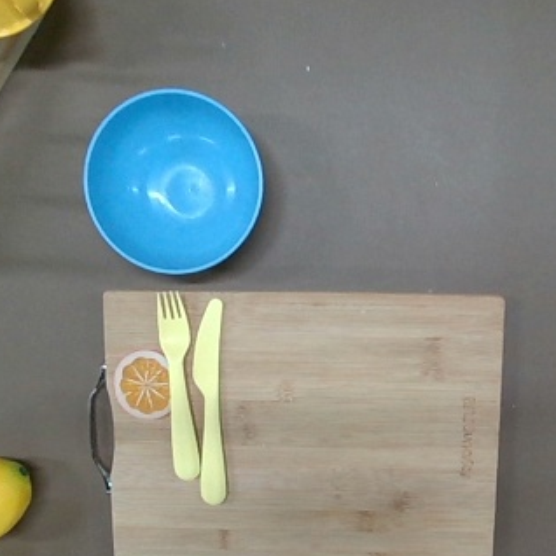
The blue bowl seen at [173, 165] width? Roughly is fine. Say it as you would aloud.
Thirteen centimetres.

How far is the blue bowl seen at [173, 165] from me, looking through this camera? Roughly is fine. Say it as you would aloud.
Fifty-four centimetres.

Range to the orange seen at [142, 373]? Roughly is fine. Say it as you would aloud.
Fifty-six centimetres.

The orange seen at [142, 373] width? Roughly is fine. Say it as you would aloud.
Five centimetres.

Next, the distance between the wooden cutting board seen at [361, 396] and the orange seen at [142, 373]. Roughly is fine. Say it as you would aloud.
Eighteen centimetres.

